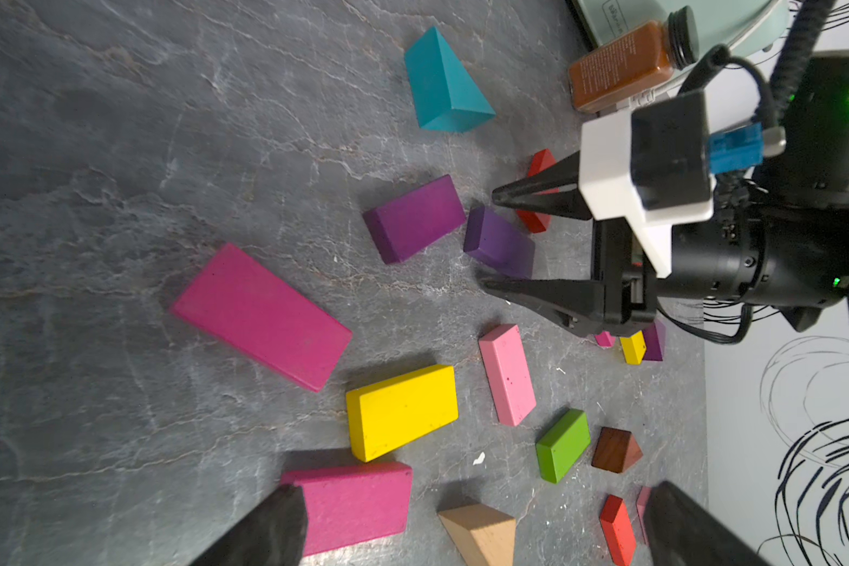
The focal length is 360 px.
Aiming the end effector at the magenta brick located at (349, 503) requires, in the camera image, a move down.
In the tool frame, the red brick located at (539, 223) is offset from the fingertips by 2.1 inches to the right, 0.1 inches up and 8.7 inches forward.
As shown by the wrist cam, the gripper reaches the tan wedge located at (484, 544) in aim by moving down.
Relative to the gripper, the magenta brick located at (349, 503) is on the left.
The camera sees the magenta brick located at (349, 503) at a depth of 6.4 inches.
Compared with the fingertips, the tan wedge located at (484, 544) sits off to the side by 0.3 inches to the right.
